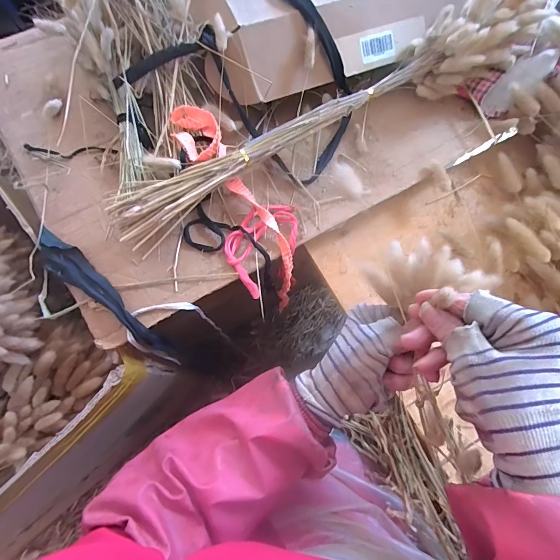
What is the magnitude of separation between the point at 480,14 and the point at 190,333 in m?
0.634

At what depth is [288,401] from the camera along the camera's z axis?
0.290 metres

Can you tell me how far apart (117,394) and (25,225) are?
0.235 meters

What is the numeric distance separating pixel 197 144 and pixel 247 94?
0.287 ft

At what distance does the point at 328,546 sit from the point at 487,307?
24.1 cm

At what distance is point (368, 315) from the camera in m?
0.306

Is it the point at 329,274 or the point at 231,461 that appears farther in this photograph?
the point at 329,274

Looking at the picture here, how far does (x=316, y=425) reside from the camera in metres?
0.297

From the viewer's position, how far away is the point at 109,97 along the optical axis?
0.432 meters

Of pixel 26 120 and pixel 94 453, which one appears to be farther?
pixel 94 453

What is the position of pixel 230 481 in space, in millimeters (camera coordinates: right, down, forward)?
(-40, 162, 273)

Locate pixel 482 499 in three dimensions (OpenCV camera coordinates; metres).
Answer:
(0.123, 0.133, 0.207)

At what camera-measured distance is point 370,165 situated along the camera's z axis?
0.446 metres

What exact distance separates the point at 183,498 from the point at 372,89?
0.467 metres

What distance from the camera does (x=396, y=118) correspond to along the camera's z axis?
47.2cm

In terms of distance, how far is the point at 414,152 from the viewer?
17.96 inches

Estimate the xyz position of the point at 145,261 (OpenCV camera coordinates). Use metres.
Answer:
(-0.155, -0.021, 0.391)

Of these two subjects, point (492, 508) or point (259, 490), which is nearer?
point (492, 508)

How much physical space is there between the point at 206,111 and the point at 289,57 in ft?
0.395

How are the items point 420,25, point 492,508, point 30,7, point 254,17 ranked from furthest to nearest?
point 30,7 > point 420,25 > point 254,17 > point 492,508

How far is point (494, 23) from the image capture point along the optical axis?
40.8cm

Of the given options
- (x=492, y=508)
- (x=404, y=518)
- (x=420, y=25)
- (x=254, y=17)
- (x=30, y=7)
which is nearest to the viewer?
(x=492, y=508)

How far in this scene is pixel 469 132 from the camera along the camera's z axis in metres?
0.459
